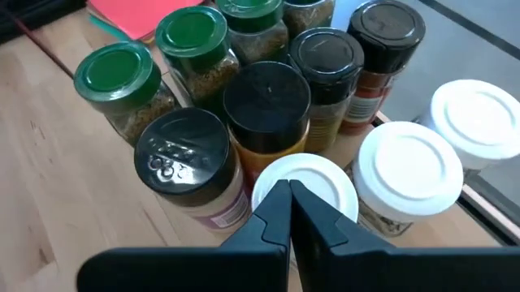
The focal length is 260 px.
Q: whats closer to the camera point (7,233) or point (128,89)
A: point (128,89)
Q: whats closer to the camera point (140,215) or point (235,32)
A: point (235,32)
Q: whats closer to the camera point (508,171) or point (150,60)
A: point (150,60)
Q: Find the real distance, not the image one, between point (508,171) and point (7,233).
A: ~152.2 cm
